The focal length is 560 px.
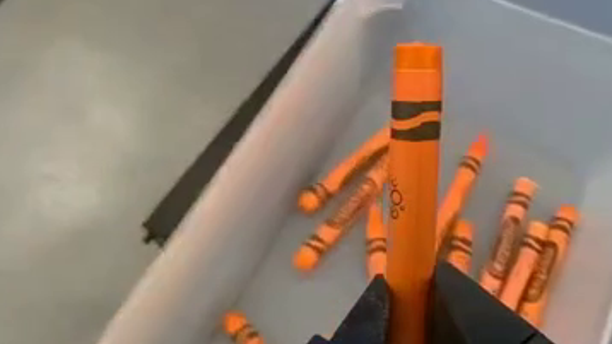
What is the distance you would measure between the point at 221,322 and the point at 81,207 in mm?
1062

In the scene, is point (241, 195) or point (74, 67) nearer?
point (241, 195)

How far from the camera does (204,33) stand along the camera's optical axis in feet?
4.56

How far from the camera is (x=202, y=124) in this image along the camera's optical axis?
126.4 centimetres

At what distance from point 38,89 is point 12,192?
0.880 ft

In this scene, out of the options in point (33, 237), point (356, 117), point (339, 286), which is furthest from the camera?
point (33, 237)

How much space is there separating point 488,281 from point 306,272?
2.86 inches

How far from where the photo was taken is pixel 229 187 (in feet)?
0.61

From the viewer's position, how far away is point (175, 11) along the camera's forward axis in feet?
4.69

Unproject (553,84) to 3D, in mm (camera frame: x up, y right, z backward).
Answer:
(35, 100, -221)

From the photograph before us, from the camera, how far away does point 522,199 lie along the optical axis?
23.0 centimetres

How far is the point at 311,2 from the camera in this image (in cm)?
142.0

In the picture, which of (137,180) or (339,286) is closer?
(339,286)

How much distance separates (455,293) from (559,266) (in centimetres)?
15.3

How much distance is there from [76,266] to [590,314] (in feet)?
3.64

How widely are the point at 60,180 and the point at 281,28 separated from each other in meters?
0.62

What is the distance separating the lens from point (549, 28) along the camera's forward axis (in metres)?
0.20

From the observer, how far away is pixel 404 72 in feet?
0.30

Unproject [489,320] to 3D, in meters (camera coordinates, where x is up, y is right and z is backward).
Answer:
(-0.021, 0.026, -0.075)

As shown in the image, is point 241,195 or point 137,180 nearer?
point 241,195

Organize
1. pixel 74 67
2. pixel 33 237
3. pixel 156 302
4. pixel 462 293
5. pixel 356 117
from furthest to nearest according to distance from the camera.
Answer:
pixel 74 67 > pixel 33 237 > pixel 356 117 > pixel 156 302 > pixel 462 293

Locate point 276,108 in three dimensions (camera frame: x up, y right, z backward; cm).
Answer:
(2.2, -1.0, -19.5)

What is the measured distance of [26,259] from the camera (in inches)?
44.63
